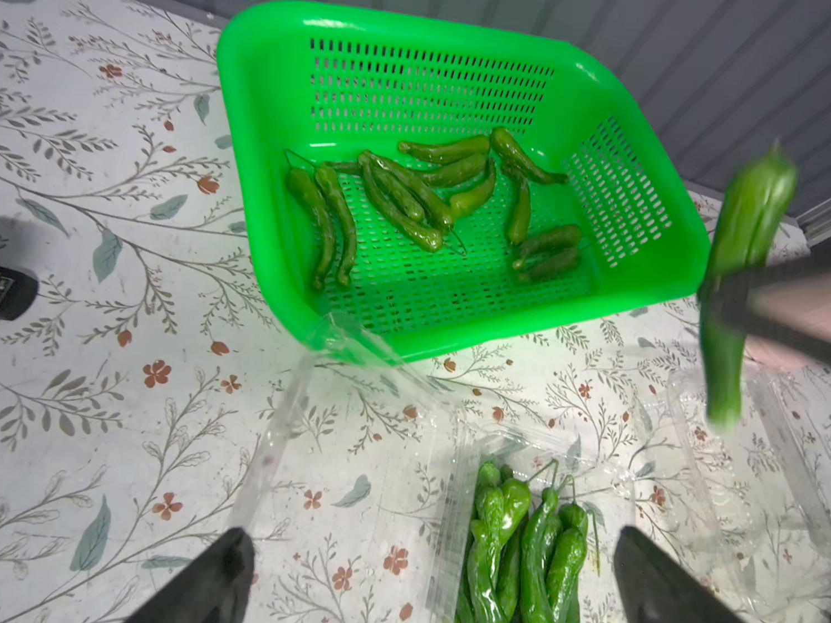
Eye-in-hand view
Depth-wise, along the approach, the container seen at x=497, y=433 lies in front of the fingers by 178 millimeters.
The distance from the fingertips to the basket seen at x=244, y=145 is 220 millimeters.
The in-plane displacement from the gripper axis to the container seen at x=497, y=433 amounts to 57 millimeters right and 120 millimeters down.
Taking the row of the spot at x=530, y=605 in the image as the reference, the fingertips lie above it.
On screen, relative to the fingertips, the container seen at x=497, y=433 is higher.
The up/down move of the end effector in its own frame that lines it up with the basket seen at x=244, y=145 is 81 millimeters up.
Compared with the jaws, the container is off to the right.
